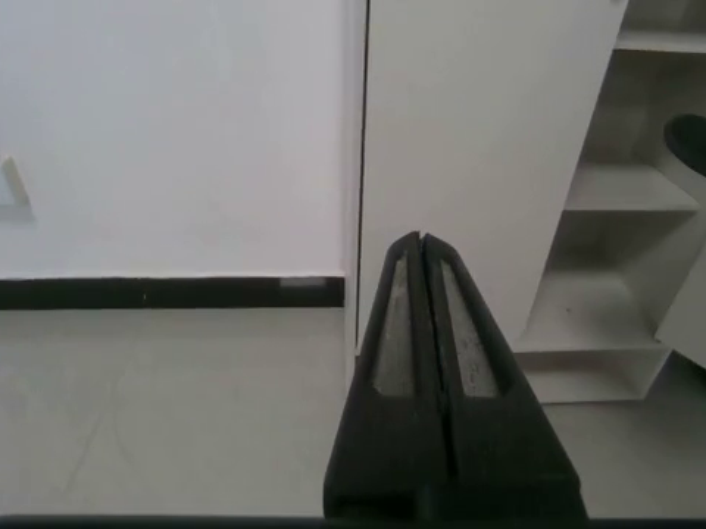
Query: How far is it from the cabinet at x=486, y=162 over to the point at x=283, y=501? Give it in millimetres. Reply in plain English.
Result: Measured in 3D, the distance from the cabinet at x=486, y=162 to the point at x=283, y=501 is 548 millimetres.
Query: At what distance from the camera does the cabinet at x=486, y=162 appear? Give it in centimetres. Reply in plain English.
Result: From the lens, the cabinet at x=486, y=162 is about 55.6 centimetres away.
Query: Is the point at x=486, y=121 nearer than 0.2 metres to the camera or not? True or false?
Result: False.
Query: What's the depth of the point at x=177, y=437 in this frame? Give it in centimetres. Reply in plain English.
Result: The point at x=177, y=437 lies at roughly 76.5 centimetres from the camera.
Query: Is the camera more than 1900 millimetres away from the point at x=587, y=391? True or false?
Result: False.
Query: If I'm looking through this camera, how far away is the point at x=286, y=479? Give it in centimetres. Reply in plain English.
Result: The depth of the point at x=286, y=479 is 71.9 centimetres.
